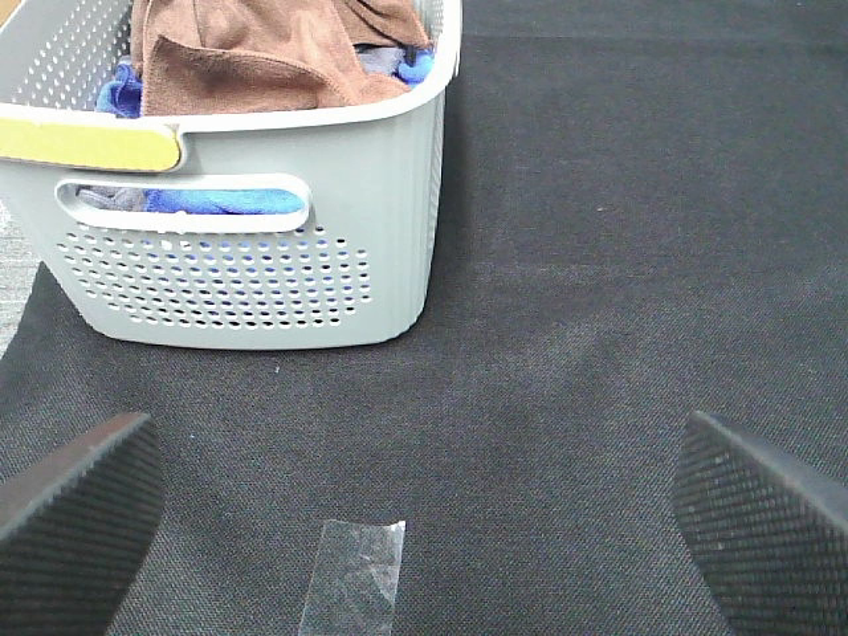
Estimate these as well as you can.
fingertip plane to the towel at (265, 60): 15.1 in.
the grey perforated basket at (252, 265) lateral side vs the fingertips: Left.
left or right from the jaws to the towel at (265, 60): Left.
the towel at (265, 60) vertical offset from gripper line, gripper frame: Up 2.3 in.
